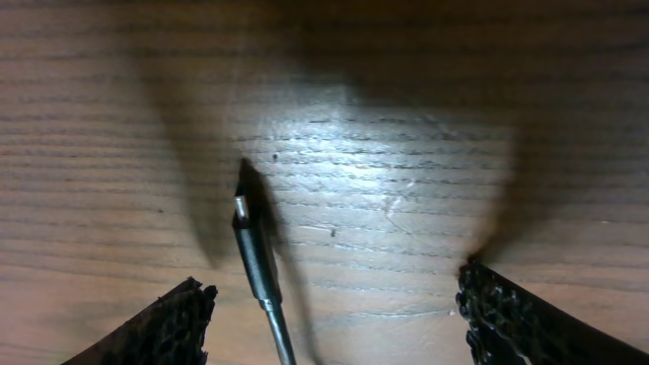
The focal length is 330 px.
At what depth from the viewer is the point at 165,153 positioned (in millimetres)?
74

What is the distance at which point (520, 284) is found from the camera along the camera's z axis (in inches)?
3.71

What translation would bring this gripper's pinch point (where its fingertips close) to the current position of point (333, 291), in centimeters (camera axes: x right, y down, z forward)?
(0.4, 0.1, 1.1)

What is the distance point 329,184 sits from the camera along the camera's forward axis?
0.248ft

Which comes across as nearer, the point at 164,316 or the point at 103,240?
the point at 164,316

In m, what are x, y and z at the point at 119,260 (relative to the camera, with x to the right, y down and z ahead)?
(-0.066, 0.026, 0.106)

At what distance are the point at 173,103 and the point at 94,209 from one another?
4.7cm

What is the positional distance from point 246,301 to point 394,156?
7.9cm

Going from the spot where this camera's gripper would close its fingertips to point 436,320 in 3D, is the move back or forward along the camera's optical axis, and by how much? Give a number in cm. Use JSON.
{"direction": "forward", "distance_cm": 1.8}

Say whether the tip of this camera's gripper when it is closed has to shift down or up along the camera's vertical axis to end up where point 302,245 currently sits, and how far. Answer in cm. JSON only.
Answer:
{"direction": "up", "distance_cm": 1.7}

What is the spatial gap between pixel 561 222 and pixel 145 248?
0.372 feet

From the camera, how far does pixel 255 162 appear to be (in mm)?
73

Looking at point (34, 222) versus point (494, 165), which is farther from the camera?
point (34, 222)

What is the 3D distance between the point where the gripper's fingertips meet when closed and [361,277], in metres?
0.014

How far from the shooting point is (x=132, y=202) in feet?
0.283

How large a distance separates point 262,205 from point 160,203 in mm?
27

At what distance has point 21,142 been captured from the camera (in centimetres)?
7.6

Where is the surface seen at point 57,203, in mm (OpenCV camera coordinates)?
(-73, 6, 90)

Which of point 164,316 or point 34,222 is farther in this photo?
point 34,222

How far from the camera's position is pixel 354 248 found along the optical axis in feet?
0.296

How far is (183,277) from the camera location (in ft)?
0.359

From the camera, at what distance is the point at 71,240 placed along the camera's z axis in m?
0.101

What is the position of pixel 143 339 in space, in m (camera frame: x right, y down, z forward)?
(-0.037, 0.033, 0.067)

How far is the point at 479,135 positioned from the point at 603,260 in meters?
0.055

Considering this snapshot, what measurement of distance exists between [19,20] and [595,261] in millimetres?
136
